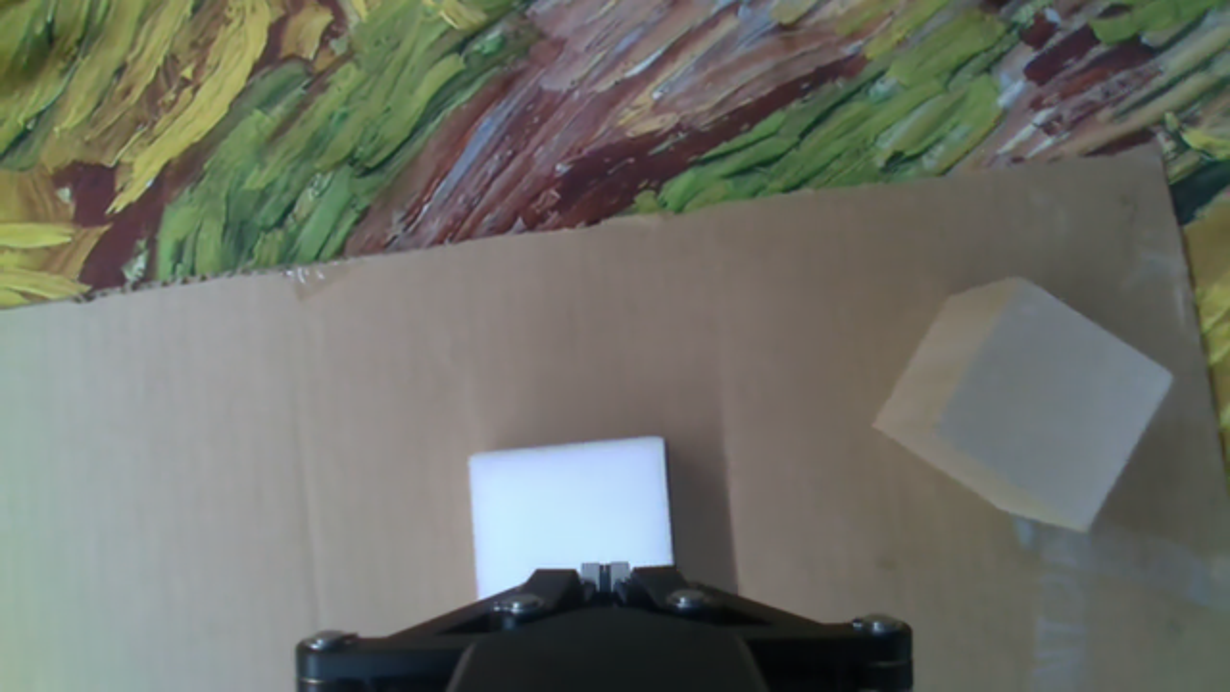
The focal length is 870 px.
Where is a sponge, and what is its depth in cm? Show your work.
Position in the image: (573, 510)
Opposite edges: (473, 526), (668, 510)
Size in the image = √((668 - 473)² + (526 - 510)²) = 196 px
Physical size ≈ 6.8 cm
Depth = focal length · physical size / size in the image = 870 · 6.8 / 196 = 30.2 cm
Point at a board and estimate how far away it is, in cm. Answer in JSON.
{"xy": [233, 462], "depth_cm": 33.5}
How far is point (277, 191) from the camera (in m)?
0.35
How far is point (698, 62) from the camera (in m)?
0.35
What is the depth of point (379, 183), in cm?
34.7
